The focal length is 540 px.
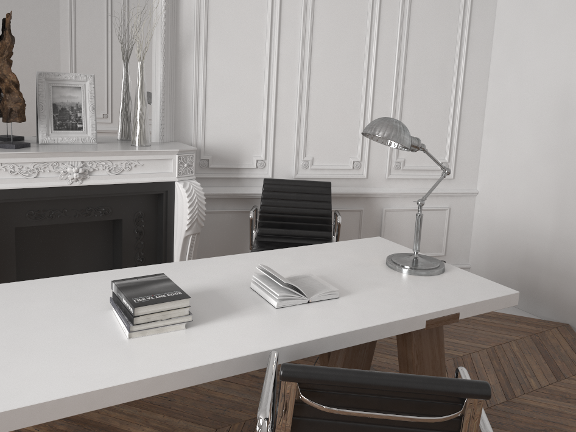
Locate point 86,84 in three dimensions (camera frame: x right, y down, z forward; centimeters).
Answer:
(-126, -82, 329)

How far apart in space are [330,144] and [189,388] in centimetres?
204

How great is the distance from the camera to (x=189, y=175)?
3409mm

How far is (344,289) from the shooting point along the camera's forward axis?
2232mm

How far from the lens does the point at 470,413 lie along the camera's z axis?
130 centimetres

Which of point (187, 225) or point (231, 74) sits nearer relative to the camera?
point (187, 225)

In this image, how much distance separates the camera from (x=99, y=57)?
3303 millimetres

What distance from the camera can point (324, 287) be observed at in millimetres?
2151

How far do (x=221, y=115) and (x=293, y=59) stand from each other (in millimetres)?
663

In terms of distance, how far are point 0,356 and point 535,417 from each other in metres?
2.45

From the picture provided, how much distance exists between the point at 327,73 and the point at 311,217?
1085 millimetres

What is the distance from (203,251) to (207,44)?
1.48 metres

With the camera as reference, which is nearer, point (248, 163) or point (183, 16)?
point (183, 16)

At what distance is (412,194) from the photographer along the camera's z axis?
4298 millimetres

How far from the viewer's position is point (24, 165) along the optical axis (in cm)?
290

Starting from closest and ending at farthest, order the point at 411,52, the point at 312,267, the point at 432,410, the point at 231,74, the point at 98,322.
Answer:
the point at 432,410 → the point at 98,322 → the point at 312,267 → the point at 231,74 → the point at 411,52

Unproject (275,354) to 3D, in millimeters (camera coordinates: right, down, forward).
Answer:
(-38, 411, 1638)

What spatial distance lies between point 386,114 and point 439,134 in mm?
492

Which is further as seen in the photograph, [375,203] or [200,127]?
[375,203]

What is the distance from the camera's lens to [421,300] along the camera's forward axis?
7.09 ft

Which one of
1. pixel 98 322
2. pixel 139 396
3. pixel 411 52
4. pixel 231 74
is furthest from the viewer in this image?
pixel 411 52

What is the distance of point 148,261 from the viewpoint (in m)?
3.52

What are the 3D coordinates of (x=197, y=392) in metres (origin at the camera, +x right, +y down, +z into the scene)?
(-0.46, 0.89, 2.81)
